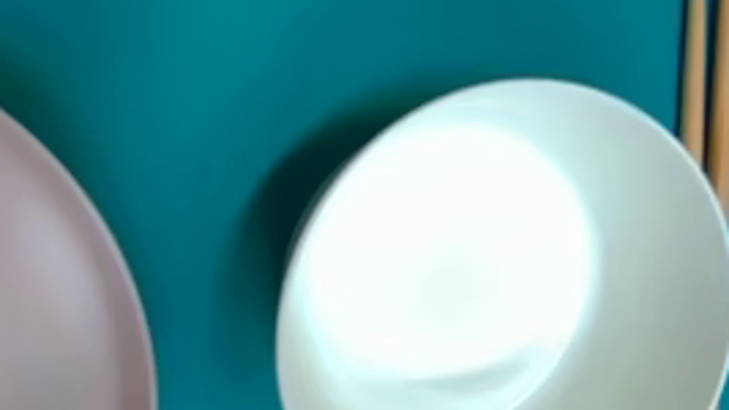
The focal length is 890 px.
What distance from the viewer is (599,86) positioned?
267mm

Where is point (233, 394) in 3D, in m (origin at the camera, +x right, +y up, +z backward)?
(-0.037, -0.053, -0.247)

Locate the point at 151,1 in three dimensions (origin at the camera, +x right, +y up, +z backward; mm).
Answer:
(-55, 53, -225)

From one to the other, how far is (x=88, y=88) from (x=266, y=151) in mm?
50

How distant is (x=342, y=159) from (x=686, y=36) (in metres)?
0.110

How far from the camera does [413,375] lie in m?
0.259

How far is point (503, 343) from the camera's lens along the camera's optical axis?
267 millimetres

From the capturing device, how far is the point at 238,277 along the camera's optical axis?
0.796 feet

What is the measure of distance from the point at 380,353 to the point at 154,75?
100 mm

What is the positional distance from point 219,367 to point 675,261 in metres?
0.125

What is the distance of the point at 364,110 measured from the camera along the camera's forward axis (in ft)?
0.810

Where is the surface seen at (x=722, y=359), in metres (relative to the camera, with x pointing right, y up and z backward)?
(0.090, -0.039, -0.236)

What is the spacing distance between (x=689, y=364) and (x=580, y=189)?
2.11 inches

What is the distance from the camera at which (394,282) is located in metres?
0.251

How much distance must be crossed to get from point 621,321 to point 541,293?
0.023 metres

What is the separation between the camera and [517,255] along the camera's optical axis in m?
0.261

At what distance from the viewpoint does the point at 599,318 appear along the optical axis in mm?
265

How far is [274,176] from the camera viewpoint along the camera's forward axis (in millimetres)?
242
